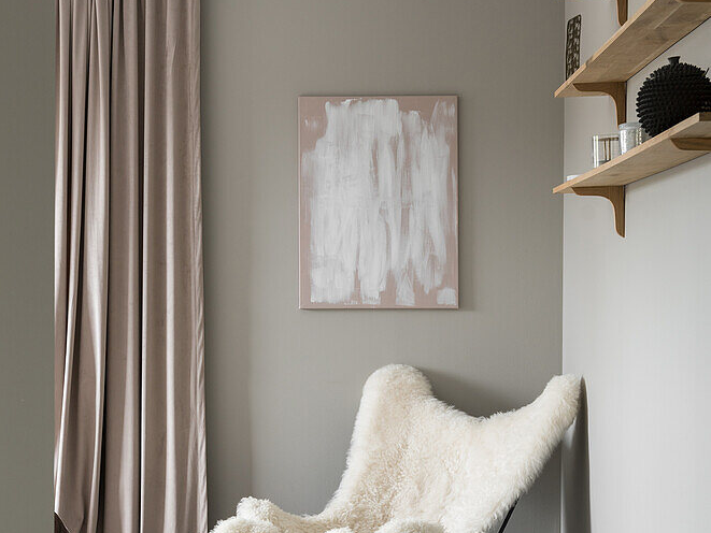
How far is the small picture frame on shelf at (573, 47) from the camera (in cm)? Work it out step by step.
Edges: (574, 16), (572, 75)
True size ≈ 21.8 cm
Size in pixels = √((574 - 572)² + (75 - 16)²) = 59 px
Focal length ≈ 1040 px
Distance from the camera = focal length · true size / size in pixels = 1040 · 21.8 / 59 = 384.3 cm
